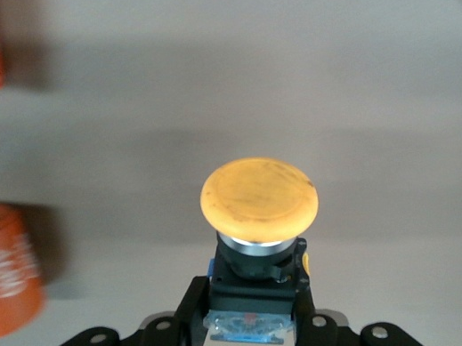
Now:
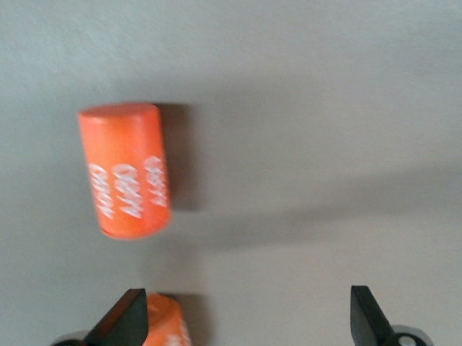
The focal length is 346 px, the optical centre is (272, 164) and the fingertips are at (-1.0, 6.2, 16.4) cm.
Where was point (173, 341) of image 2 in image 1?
[1, 257]
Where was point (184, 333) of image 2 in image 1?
[23, 250]
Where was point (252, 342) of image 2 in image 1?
[116, 270]
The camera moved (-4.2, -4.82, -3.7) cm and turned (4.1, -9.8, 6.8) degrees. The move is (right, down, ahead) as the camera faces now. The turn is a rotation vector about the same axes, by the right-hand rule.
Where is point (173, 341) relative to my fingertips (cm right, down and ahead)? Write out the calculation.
Match in image 1: (1, 257)
Lens distortion: small
Corrected for the turn = (1, 257) rotated by (-4.1, 9.8, -6.8) degrees = (94, 299)
Disparity in x = 94 − 173 = -79 px
Pixels from centre = 94 − 272 = -178 px
Depth = (focal length × move right − pixels from centre × move ahead) ÷ disparity = (346 × (-4.2) − (-178) × (-3.7)) ÷ (-79) = (-1453.2 − 658.6) ÷ (-79) = -2111.8 ÷ (-79) = 26.7 cm
Right of the camera ≈ -7.7 cm
Down from the camera ≈ 13.8 cm
Offset = (right, down, depth) − fingertips = (-7.7, 13.8, 26.7) − (-1.0, 6.2, 16.4) = (-6.7, 7.6, 10.3) cm
Is that point where the fingertips would close? no
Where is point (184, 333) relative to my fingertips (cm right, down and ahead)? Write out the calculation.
Match in image 1: (23, 250)
Lens distortion: small
Corrected for the turn = (23, 250) rotated by (-4.1, 9.8, -6.8) degrees = (111, 291)
Disparity in x = 111 − 184 = -73 px
Pixels from centre = 111 − 272 = -161 px
Depth = (focal length × move right − pixels from centre × move ahead) ÷ disparity = (346 × (-4.2) − (-161) × (-3.7)) ÷ (-73) = (-1453.2 − 595.7) ÷ (-73) = -2048.9 ÷ (-73) = 28.1 cm
Right of the camera ≈ -7.2 cm
Down from the camera ≈ 13.9 cm
Offset = (right, down, depth) − fingertips = (-7.2, 13.9, 28.1) − (-1.0, 6.2, 16.4) = (-6.2, 7.7, 11.7) cm
Is that point where the fingertips would close? no
